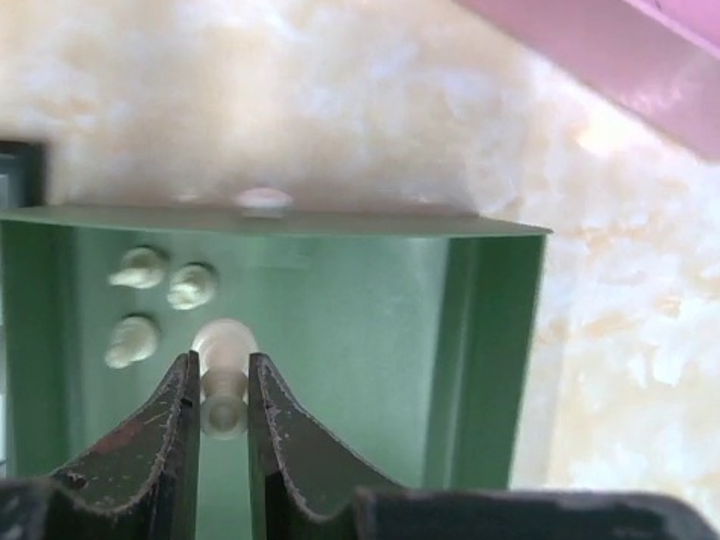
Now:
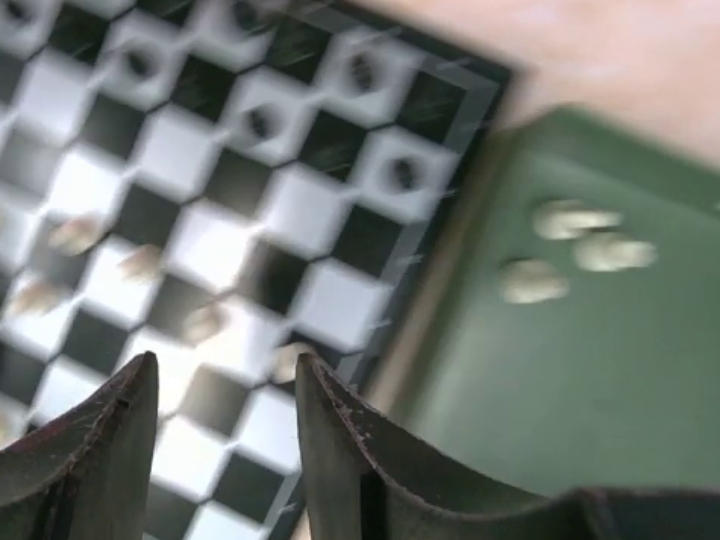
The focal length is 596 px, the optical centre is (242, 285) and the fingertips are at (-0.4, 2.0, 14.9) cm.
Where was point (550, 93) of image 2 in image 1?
[86, 150]
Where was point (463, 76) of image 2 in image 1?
out of view
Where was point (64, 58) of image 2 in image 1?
out of view
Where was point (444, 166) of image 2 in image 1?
out of view
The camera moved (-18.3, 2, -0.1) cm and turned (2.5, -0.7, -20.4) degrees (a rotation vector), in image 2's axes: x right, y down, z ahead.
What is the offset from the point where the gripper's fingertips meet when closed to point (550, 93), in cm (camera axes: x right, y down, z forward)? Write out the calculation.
Same point in image 1: (86, 150)
Lens distortion: small
Corrected for the turn = (86, 150) rotated by (-2.5, 0.7, 20.4) degrees = (147, 133)
Disparity in x = 147 − 550 = -403 px
Pixels from centre = 147 − 242 = -95 px
Depth = (focal length × move right − pixels from centre × move ahead) ÷ disparity = (596 × (-18.3) − (-95) × (-0.1)) ÷ (-403) = (-10906.8 − 9.5) ÷ (-403) = -10916.3 ÷ (-403) = 27.1 cm
Right of the camera ≈ 14.3 cm
Down from the camera ≈ -8.8 cm
Offset = (right, down, depth) − fingertips = (14.3, -8.8, 27.1) − (-0.4, 2.0, 14.9) = (14.7, -10.8, 12.2) cm
Would closing now pinch that exact spot? no
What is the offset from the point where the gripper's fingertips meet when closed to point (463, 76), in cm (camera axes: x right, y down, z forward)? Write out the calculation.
Same point in image 1: out of view, so can't triangulate
Depth ≈ 25.2 cm
Right of the camera = (x − centre x) × depth ÷ focal length = (463 − 242) × 25.2 ÷ 596 = 9.3 cm
Down from the camera = (y − centre y) × depth ÷ focal length = (76 − 285) × 25.2 ÷ 596 = -8.8 cm
Offset = (right, down, depth) − fingertips = (9.3, -8.8, 25.2) − (-0.4, 2.0, 14.9) = (9.7, -10.8, 10.3) cm
Would closing now pinch that exact spot? no
